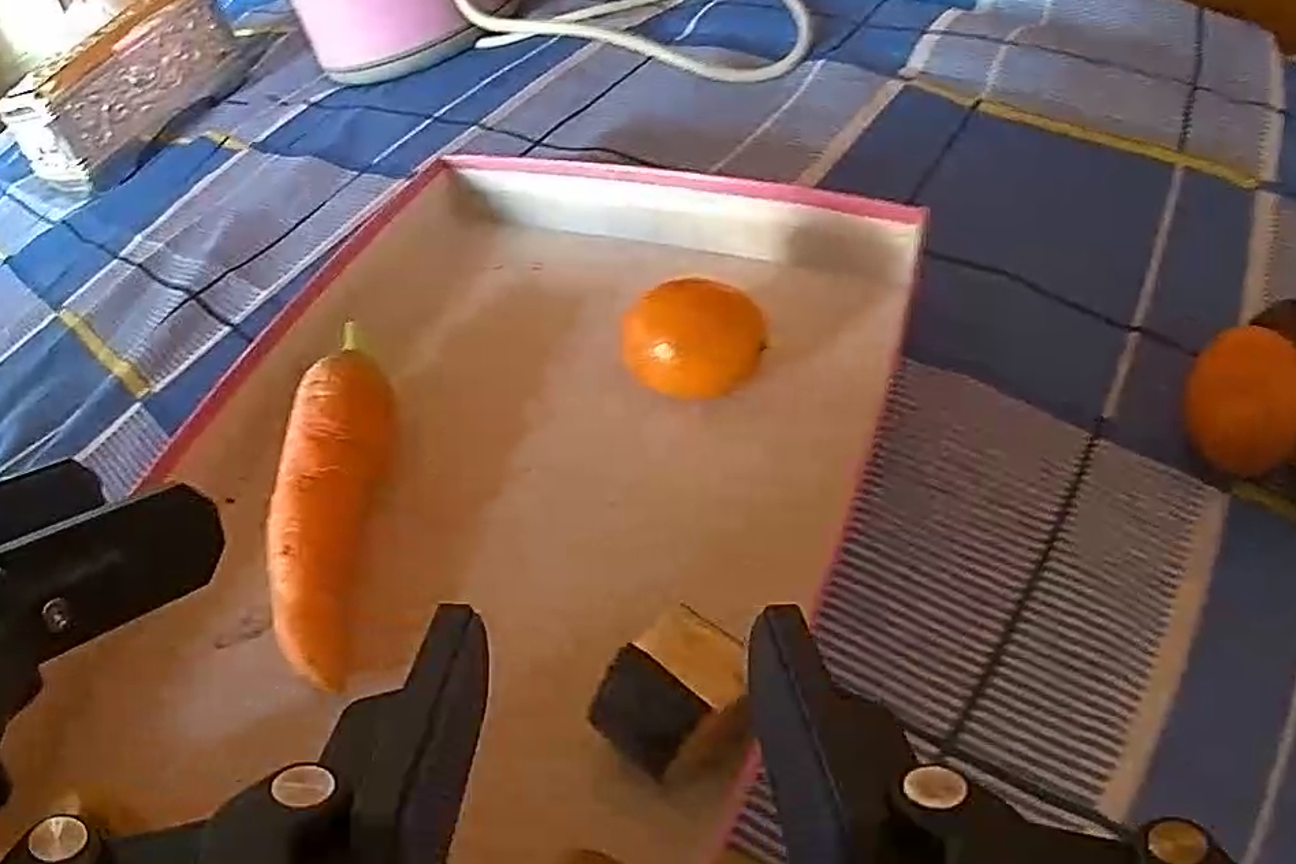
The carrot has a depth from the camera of 9 inches.
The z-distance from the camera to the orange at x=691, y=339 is 9 inches.
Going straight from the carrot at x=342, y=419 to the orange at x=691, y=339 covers 4 inches.
